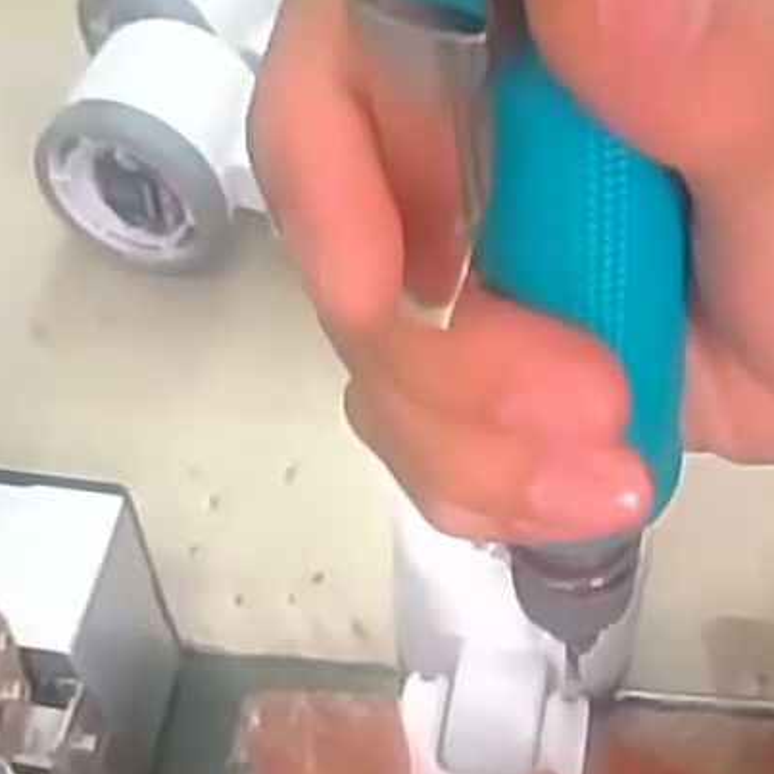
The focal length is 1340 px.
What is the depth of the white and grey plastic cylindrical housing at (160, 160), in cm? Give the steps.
Opposite edges: (160, 17), (160, 273)
Actual size ≈ 7.9 cm
Size in the image = 273 − 17 = 256 px
Depth = focal length × actual size ÷ size in the image = 1340 × 7.9 ÷ 256 = 41.4 cm
